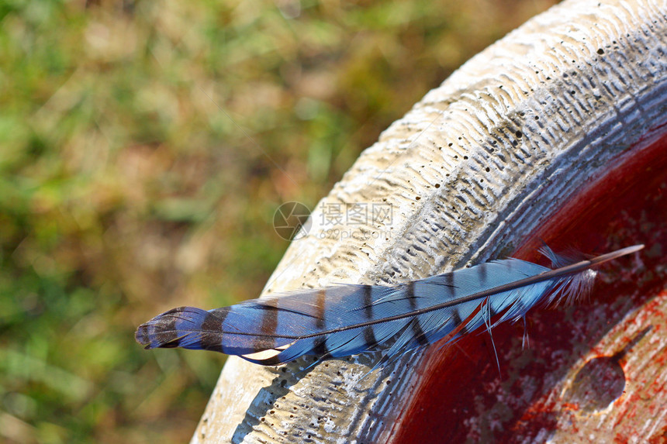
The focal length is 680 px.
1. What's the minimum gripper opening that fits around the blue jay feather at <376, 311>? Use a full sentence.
For the blue jay feather at <376, 311>, the width is 1.8 centimeters.
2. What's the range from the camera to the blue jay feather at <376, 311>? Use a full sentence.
The depth at the blue jay feather at <376, 311> is 15.9 centimeters.
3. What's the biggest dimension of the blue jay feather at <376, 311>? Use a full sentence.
Judging from the image, the blue jay feather at <376, 311> is about 12.0 centimeters long.
